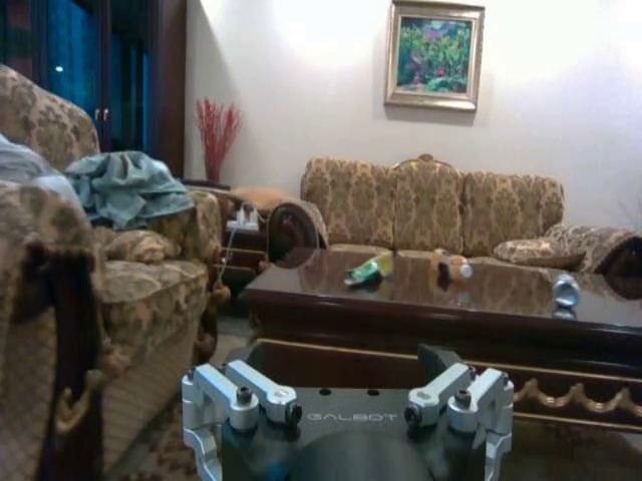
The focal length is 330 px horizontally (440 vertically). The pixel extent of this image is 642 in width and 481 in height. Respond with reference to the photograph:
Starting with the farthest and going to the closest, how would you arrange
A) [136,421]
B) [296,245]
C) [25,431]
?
[296,245], [136,421], [25,431]

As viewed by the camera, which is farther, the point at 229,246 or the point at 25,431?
the point at 229,246

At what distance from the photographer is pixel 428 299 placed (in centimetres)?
84.6

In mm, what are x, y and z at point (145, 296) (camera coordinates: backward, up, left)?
(-994, -124, 549)

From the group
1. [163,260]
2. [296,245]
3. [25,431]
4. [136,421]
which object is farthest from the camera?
[296,245]

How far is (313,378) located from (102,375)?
536 millimetres

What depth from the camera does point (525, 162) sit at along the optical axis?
278.4 centimetres

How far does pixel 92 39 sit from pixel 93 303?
2.48 metres

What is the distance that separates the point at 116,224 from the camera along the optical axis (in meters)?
1.29

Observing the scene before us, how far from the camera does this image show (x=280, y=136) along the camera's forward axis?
9.475ft

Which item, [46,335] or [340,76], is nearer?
[46,335]

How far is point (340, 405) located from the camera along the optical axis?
0.13m

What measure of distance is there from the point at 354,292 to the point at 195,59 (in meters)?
2.72

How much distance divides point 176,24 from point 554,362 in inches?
119.99

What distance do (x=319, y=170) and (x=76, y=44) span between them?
203.7cm

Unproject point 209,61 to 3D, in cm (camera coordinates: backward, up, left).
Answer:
(-287.7, 120.2, 102.7)

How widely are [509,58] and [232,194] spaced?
243.8cm

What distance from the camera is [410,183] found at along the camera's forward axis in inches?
101.63

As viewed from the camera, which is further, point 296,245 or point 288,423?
point 296,245

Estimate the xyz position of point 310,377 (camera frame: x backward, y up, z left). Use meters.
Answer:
(-0.837, -0.261, 0.038)

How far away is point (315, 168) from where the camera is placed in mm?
2608

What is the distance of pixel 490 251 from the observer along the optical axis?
245.2 centimetres

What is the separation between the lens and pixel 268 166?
290.7 cm
